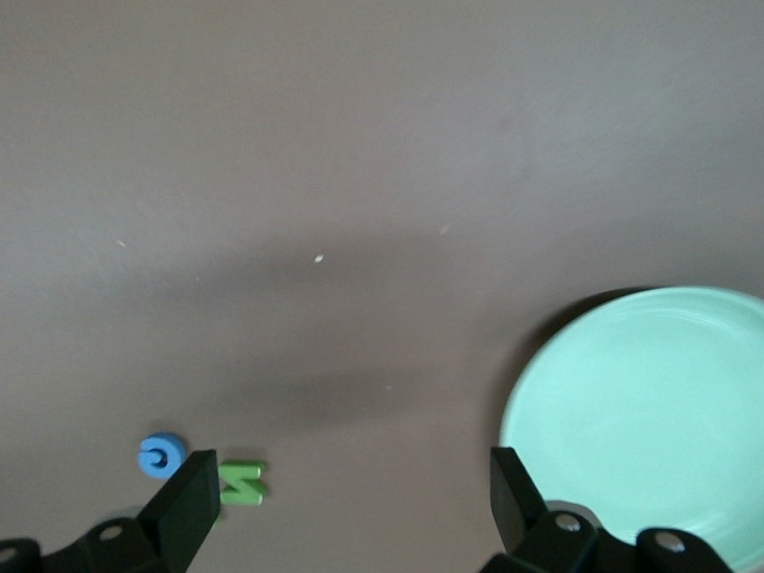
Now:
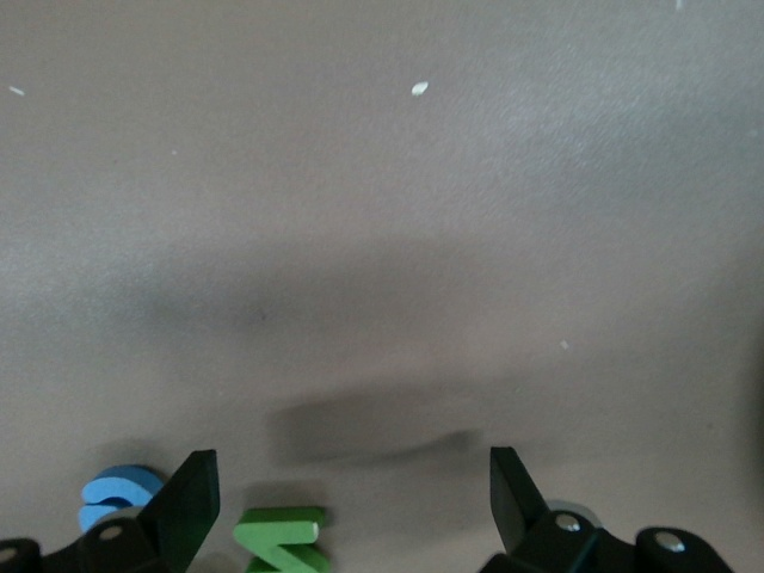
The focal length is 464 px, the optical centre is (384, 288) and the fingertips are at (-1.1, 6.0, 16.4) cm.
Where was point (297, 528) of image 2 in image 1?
[250, 470]
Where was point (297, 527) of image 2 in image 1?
[250, 470]
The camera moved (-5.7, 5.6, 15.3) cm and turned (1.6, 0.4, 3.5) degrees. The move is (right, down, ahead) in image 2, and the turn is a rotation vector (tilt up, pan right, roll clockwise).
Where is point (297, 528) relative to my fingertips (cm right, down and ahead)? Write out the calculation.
In image 1: (250, 470)
Lens distortion: small
Corrected for the turn = (250, 470) rotated by (-1.6, -0.4, -3.5) degrees = (257, 494)
Parallax in x = 257 − 297 = -40 px
Pixels from centre = 257 − 384 = -127 px
Depth = (focal length × move right − pixels from centre × move ahead) ÷ parallax = (464 × (-5.7) − (-127) × 15.3) ÷ (-40) = (-2644.8 − (-1943.1)) ÷ (-40) = -701.7 ÷ (-40) = 17.5 cm
Right of the camera = (x − centre x) × depth ÷ focal length = (297 − 384) × 17.5 ÷ 464 = -3.3 cm
Down from the camera = (y − centre y) × depth ÷ focal length = (528 − 288) × 17.5 ÷ 464 = 9.1 cm
Offset = (right, down, depth) − fingertips = (-3.3, 9.1, 17.5) − (-1.1, 6.0, 16.4) = (-2.2, 3.1, 1.1) cm
Is that point where the fingertips would close? no
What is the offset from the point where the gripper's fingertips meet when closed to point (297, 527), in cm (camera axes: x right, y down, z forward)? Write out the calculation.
In image 1: (250, 470)
Lens distortion: small
Corrected for the turn = (250, 470) rotated by (-1.6, -0.4, -3.5) degrees = (257, 494)
Parallax in x = 257 − 297 = -40 px
Pixels from centre = 257 − 384 = -127 px
Depth = (focal length × move right − pixels from centre × move ahead) ÷ parallax = (464 × (-5.7) − (-127) × 15.3) ÷ (-40) = (-2644.8 − (-1943.1)) ÷ (-40) = -701.7 ÷ (-40) = 17.5 cm
Right of the camera = (x − centre x) × depth ÷ focal length = (297 − 384) × 17.5 ÷ 464 = -3.3 cm
Down from the camera = (y − centre y) × depth ÷ focal length = (527 − 288) × 17.5 ÷ 464 = 9.0 cm
Offset = (right, down, depth) − fingertips = (-3.3, 9.0, 17.5) − (-1.1, 6.0, 16.4) = (-2.2, 3.0, 1.1) cm
Is that point where the fingertips would close? no
